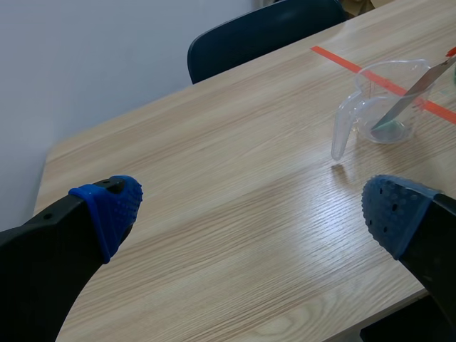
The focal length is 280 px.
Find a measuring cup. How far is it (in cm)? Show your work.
Position in the image: (382, 83)
Edges: (367, 66), (390, 142)
Apparent size = sqrt((390 - 367)**2 + (142 - 66)**2) = 79 px
Real size ~ 11.2 cm
Distance from the camera = focal length * real size / apparent size = 280 * 11.2 / 79 = 39.7 cm
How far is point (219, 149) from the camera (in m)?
0.49
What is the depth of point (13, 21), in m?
0.56
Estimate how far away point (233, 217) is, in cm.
38.6
